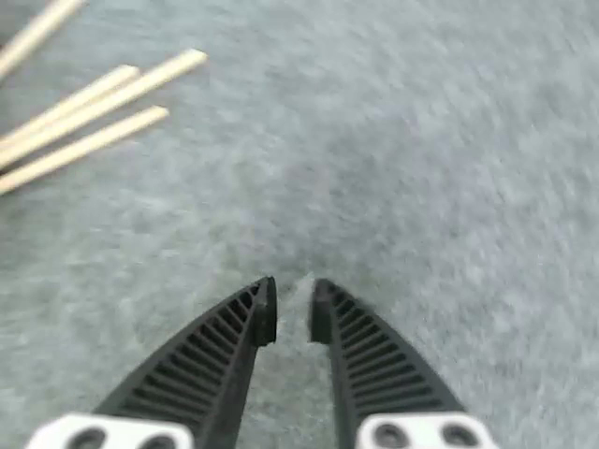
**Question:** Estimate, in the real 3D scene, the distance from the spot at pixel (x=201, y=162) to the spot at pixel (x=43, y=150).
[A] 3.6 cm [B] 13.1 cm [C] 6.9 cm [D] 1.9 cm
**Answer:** C

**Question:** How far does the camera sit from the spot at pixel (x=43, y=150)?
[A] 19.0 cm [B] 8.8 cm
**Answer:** A

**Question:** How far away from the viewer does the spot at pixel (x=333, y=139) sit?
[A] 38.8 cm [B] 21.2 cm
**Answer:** B

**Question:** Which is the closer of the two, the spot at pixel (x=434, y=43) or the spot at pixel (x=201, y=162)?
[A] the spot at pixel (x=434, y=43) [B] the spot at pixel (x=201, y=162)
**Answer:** B

